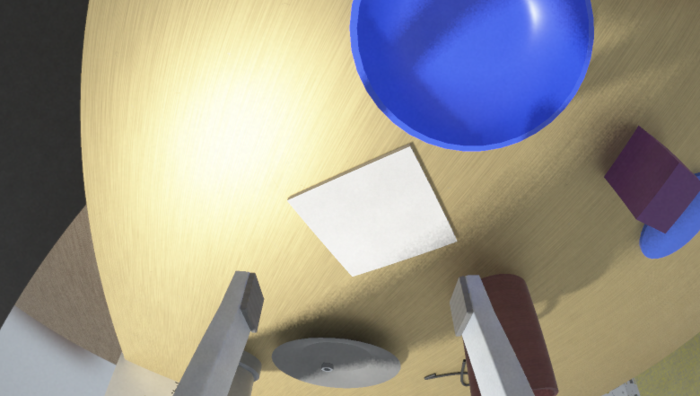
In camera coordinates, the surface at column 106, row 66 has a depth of 0.163m.
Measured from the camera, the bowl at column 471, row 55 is 0.151m away.
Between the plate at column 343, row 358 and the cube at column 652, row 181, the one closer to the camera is the cube.
